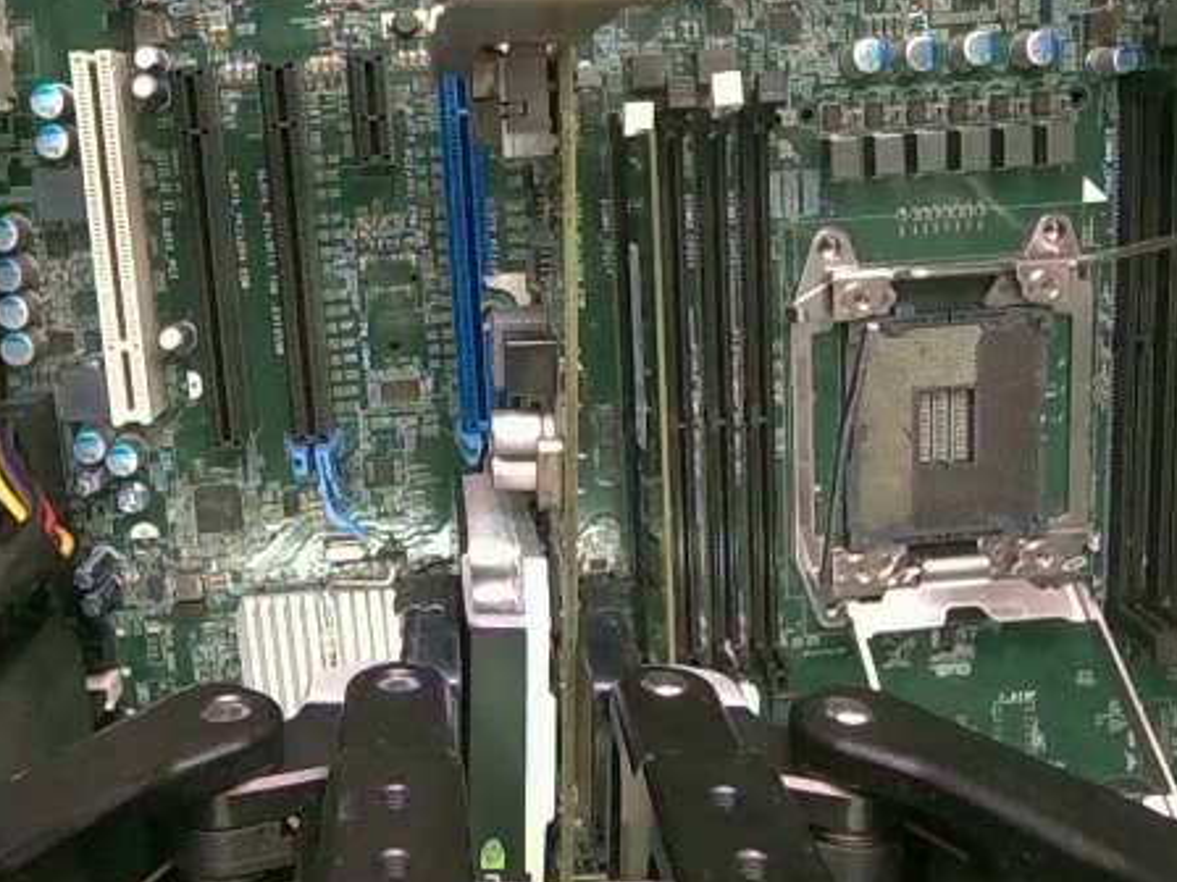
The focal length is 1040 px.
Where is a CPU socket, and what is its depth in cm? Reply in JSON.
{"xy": [939, 374], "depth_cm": 25.5}
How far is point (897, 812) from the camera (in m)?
0.096
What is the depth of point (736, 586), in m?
0.260
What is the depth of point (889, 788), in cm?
9.5
